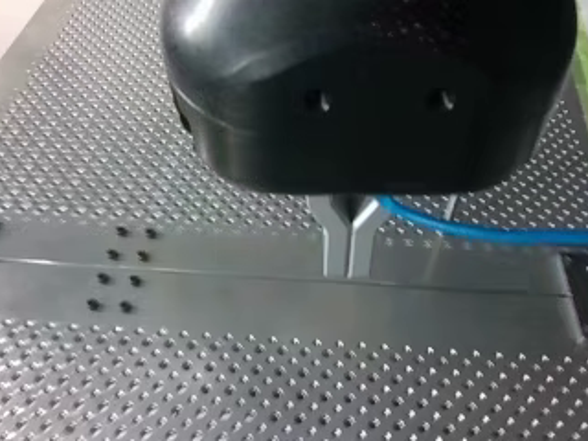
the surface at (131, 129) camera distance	694 mm
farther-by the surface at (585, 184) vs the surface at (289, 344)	137 mm
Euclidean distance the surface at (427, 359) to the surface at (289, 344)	122 mm
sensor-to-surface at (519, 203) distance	612 mm
